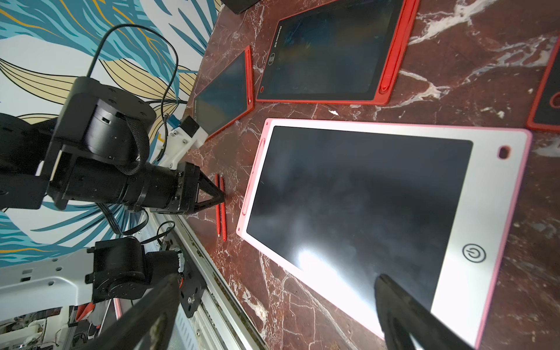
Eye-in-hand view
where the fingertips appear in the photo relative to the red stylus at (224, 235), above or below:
Below.
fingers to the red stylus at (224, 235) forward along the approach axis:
20.4 cm.
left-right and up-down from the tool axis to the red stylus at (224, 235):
Left by 9.2 cm / down by 16.3 cm.
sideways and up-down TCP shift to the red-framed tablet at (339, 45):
Right by 8.4 cm / up by 11.2 cm.
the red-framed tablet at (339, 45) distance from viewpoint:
26.6 cm.
